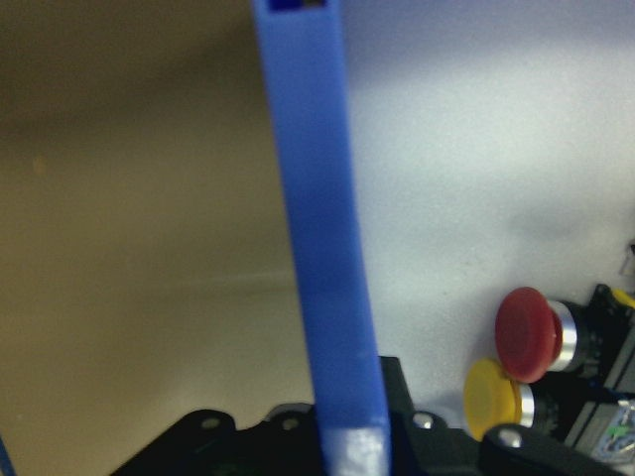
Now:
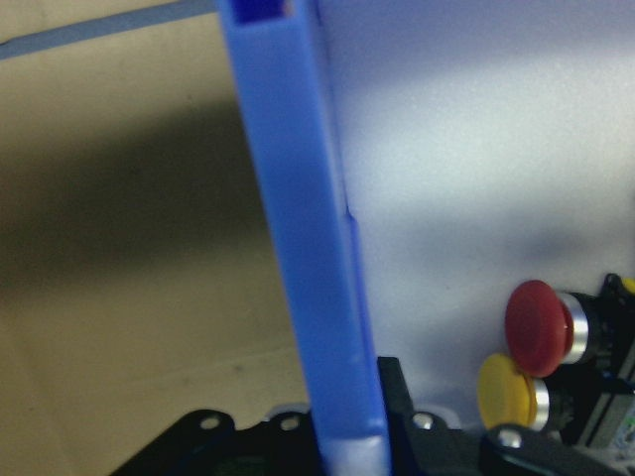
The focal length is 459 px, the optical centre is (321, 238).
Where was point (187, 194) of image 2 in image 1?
out of view
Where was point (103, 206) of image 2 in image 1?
out of view
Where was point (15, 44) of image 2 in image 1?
out of view
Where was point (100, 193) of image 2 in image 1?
out of view
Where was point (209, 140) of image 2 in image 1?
out of view
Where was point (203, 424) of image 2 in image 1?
on the gripper
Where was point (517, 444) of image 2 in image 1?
on the gripper
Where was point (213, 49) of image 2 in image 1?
out of view
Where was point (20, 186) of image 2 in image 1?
out of view
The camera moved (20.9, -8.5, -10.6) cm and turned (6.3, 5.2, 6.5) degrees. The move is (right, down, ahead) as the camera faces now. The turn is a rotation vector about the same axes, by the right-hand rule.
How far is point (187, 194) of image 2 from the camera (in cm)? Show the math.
Same point in image 1: out of view, so can't triangulate
Depth: about 30.3 cm
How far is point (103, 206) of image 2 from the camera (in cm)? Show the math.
Same point in image 1: out of view, so can't triangulate
Depth: about 30.1 cm
